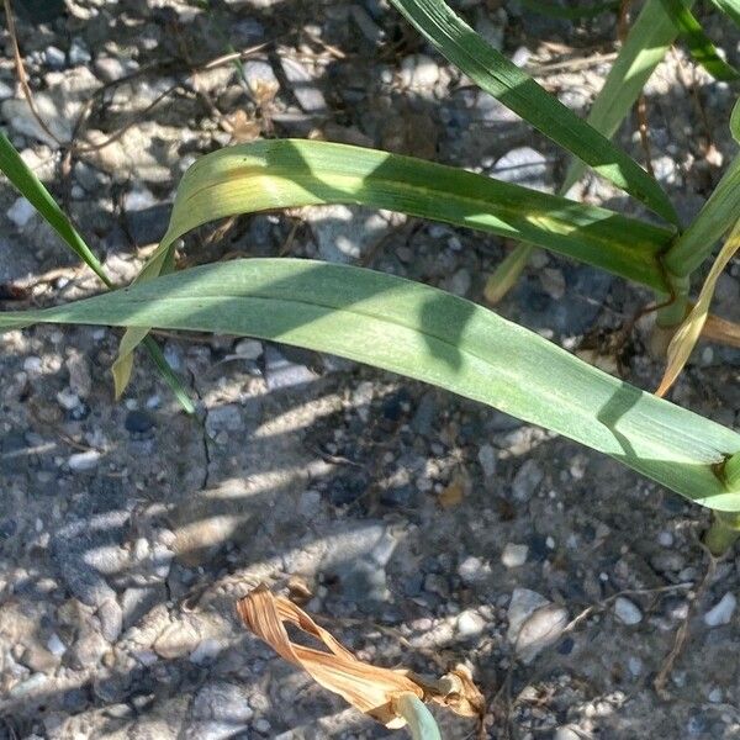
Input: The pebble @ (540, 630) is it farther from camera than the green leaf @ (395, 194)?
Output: Yes.
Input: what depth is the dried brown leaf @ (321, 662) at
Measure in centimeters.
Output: 32.6 cm.
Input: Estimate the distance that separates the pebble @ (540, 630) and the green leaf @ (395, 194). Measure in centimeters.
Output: 12.6 cm.
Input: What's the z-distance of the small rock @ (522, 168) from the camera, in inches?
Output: 15.2 in.
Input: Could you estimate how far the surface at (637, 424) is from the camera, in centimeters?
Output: 28.9 cm.
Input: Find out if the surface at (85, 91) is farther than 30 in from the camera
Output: No.
